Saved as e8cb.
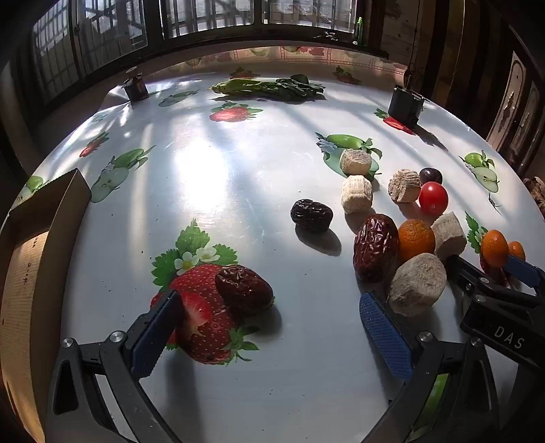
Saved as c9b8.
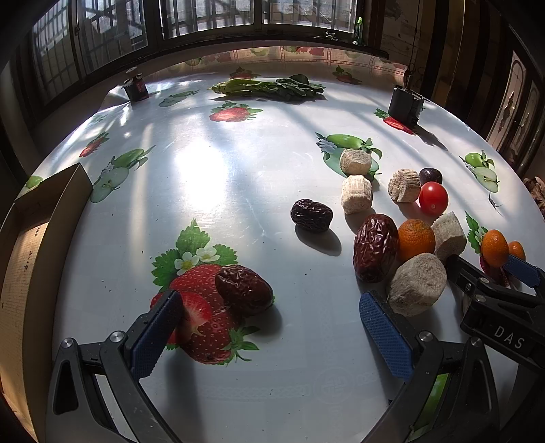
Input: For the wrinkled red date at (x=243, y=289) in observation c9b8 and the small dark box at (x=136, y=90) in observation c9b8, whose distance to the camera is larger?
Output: The small dark box is deeper.
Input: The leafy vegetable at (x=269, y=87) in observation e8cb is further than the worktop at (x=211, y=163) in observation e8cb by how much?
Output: About 104 mm.
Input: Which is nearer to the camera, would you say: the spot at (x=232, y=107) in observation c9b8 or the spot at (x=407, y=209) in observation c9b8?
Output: It's the spot at (x=407, y=209) in observation c9b8.
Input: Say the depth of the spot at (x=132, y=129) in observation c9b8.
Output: Its depth is about 254 mm.
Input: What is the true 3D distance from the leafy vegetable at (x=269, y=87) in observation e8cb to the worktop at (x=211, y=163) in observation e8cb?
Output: They're about 206 mm apart.
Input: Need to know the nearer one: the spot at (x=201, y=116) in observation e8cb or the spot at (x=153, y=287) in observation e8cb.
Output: The spot at (x=153, y=287) in observation e8cb is closer to the camera.
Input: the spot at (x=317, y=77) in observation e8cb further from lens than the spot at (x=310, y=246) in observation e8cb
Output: Yep
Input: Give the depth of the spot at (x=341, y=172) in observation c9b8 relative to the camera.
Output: 174 mm, roughly.
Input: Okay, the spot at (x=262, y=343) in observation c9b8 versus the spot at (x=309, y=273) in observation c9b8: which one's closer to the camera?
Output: The spot at (x=262, y=343) in observation c9b8 is closest.
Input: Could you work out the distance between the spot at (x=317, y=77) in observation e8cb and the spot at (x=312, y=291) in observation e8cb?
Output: roughly 508 mm
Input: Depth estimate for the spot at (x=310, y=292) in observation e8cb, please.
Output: The spot at (x=310, y=292) in observation e8cb sits about 112 mm away.
